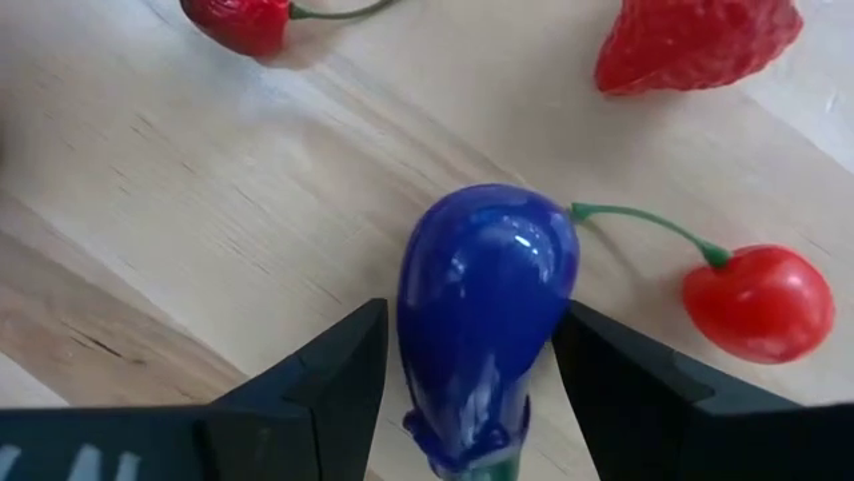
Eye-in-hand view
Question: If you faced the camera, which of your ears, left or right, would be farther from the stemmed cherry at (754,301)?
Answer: Right.

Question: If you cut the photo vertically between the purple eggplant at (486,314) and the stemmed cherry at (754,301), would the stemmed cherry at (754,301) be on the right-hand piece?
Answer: Yes.

